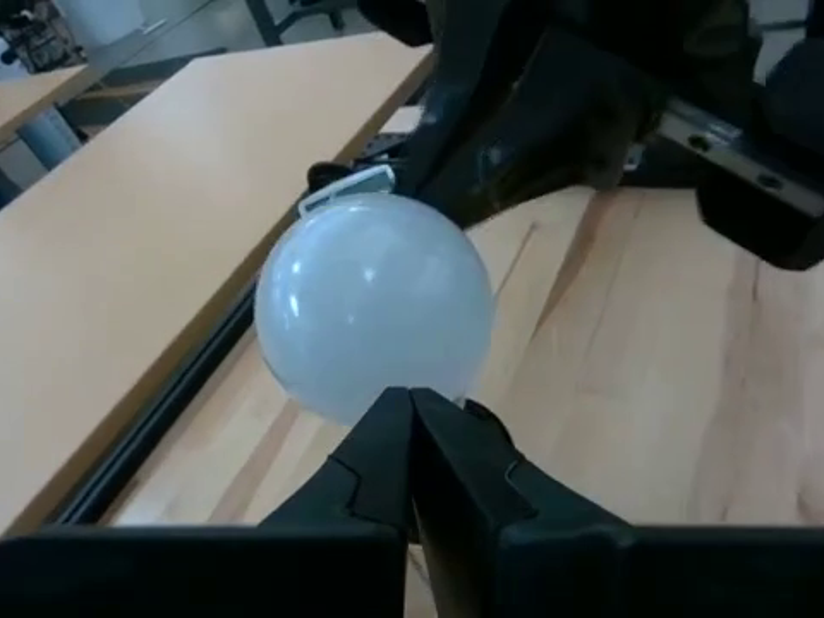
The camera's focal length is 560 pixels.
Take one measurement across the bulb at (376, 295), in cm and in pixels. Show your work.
True span ~ 5.6 cm
Edges: (258, 335), (481, 261)
Span in pixels = sqrt((481 - 258)**2 + (335 - 261)**2) = 235 px
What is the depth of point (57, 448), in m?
0.56
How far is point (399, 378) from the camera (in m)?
0.12
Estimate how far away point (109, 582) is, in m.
0.03
